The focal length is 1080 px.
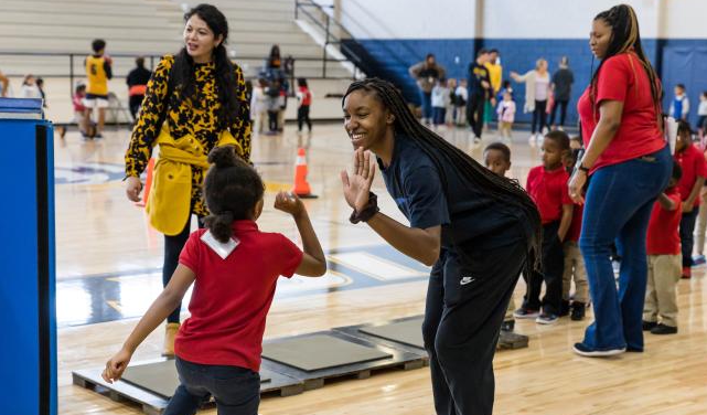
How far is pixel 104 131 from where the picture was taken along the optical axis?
2084 cm

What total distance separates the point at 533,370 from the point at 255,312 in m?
2.34

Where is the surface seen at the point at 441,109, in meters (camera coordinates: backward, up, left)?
(-25.09, 2.28, -2.06)

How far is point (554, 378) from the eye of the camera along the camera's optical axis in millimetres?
5130

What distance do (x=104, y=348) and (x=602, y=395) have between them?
2479 mm

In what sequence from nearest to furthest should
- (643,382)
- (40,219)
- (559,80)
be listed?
(40,219), (643,382), (559,80)

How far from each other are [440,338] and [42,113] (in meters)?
1.76

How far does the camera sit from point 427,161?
10.8 ft

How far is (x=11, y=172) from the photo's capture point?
13.4 feet

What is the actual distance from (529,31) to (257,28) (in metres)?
6.99

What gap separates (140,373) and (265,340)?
0.94 m

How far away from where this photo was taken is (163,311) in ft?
10.6

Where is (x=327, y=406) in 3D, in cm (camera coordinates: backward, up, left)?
(-461, -85, 11)

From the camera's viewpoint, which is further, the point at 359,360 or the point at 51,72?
the point at 51,72

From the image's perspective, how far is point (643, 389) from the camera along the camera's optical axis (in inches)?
196

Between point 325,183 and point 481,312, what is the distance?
9456 millimetres

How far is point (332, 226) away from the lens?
9653 mm

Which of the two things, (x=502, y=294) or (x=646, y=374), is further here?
(x=646, y=374)

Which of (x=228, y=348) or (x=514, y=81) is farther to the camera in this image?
(x=514, y=81)

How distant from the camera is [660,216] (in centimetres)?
628

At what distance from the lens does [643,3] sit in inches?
918

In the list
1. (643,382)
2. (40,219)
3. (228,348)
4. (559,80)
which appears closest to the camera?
(228,348)

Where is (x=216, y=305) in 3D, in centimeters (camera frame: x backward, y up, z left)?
(-327, -30, 42)
